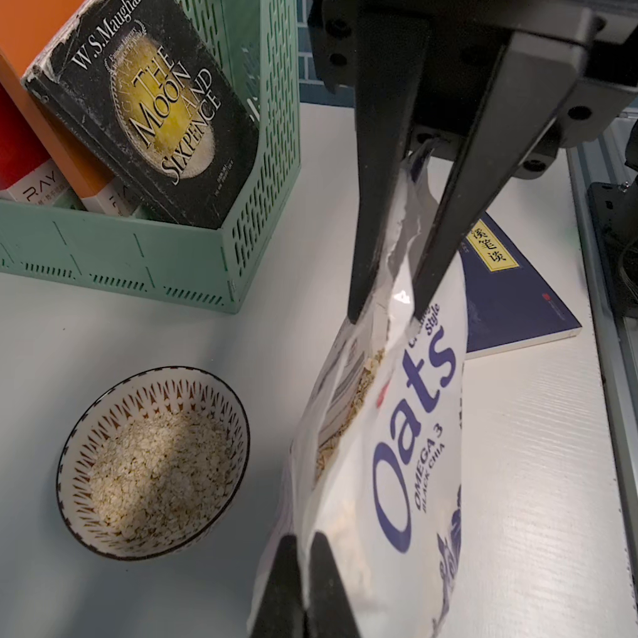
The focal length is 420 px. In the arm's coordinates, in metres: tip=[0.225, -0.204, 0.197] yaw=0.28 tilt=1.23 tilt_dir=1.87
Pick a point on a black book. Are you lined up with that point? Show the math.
Black book: pixel (125, 76)
Going straight down, the gripper lands at: (303, 540)
Offset right in the picture ≈ -0.132 m
Offset up in the picture ≈ 0.300 m
Picture right, in the arm's axes = (cos(yaw), sin(yaw)) = (cos(0.28), sin(0.28)) = (0.961, 0.276)
Picture up, in the arm's axes = (-sin(yaw), cos(yaw)) = (-0.276, 0.961)
Move = offset right × picture right + offset up × picture up = -0.132 × (0.961, 0.276) + 0.300 × (-0.276, 0.961) = (-0.210, 0.252) m
New position = tip + move = (0.225, -0.204) + (-0.210, 0.252) = (0.015, 0.048) m
Distance to move = √((-0.210)² + 0.252²) = 0.328 m
Lined up (within 0.02 m)? 0.328 ≥ 0.02, so no
